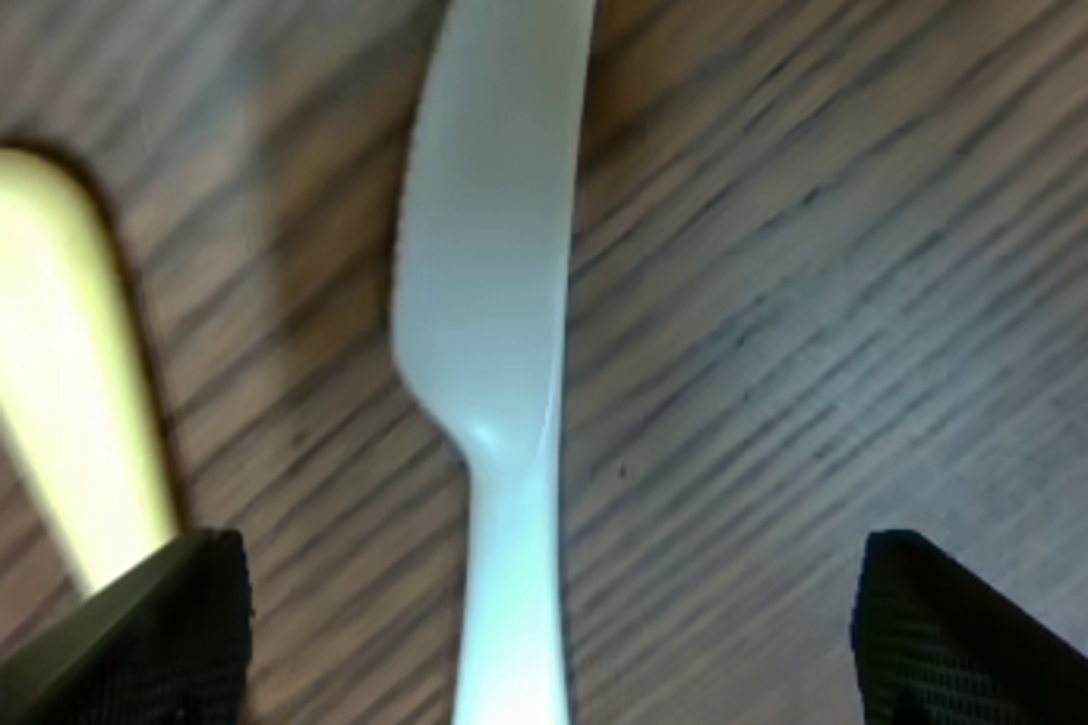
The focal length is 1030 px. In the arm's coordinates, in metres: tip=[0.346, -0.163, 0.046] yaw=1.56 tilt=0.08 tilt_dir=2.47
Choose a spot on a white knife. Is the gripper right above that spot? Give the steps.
White knife: pixel (484, 237)
Where the gripper would land: (518, 343)
Error right in the picture ≈ -0.004 m
Error up in the picture ≈ 0.016 m
Picture right, in the arm's axes = (cos(yaw), sin(yaw)) = (cos(1.56), sin(1.56)) = (0.011, 1.000)
Picture up, in the arm's axes = (-sin(yaw), cos(yaw)) = (-1.000, 0.011)
Move = error right × picture right + error up × picture up = -0.004 × (0.011, 1.000) + 0.016 × (-1.000, 0.011) = (-0.016, -0.004) m
New position = tip + move = (0.346, -0.163) + (-0.016, -0.004) = (0.330, -0.167) m
Length of the move = √((-0.016)² + (-0.004)²) = 0.016 m
Lined up (within 0.02 m)? 0.016 < 0.02, so yes
